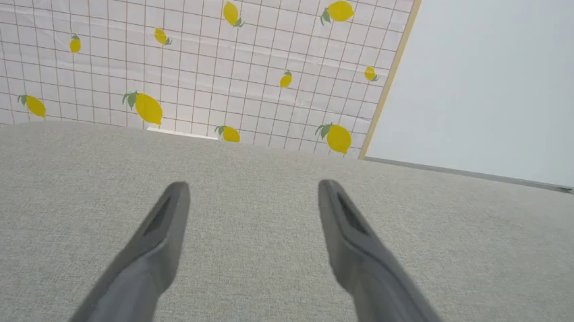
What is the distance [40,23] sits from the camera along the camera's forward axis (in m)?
0.783

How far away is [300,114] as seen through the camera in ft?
3.267

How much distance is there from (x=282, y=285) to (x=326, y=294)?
0.035m

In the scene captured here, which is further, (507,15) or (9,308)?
(507,15)

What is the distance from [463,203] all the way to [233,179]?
307 mm

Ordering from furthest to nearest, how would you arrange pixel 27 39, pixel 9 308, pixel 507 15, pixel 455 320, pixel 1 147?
pixel 507 15 > pixel 27 39 > pixel 1 147 > pixel 455 320 > pixel 9 308

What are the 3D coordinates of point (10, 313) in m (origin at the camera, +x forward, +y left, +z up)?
(0.185, 0.180, -0.101)

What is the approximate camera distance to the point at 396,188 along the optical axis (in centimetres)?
45.5

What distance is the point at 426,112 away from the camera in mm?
1196

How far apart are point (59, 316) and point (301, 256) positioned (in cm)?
19.1

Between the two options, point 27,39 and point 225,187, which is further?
point 27,39

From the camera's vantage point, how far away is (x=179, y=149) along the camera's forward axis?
424mm

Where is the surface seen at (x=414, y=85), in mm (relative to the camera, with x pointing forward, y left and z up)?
(1143, -411, 249)

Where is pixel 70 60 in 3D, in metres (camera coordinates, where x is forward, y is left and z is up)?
(0.839, 0.600, 0.282)

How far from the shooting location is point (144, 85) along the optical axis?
89.8 centimetres

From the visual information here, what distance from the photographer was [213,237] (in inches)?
11.29

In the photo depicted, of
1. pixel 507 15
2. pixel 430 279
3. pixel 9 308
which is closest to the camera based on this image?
pixel 9 308

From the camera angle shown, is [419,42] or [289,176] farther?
[419,42]

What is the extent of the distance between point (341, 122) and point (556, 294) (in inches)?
29.08

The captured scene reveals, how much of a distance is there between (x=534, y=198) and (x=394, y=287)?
0.608 meters

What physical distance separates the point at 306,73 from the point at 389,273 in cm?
91.1

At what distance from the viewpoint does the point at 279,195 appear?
370 millimetres

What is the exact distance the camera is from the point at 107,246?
0.250 metres
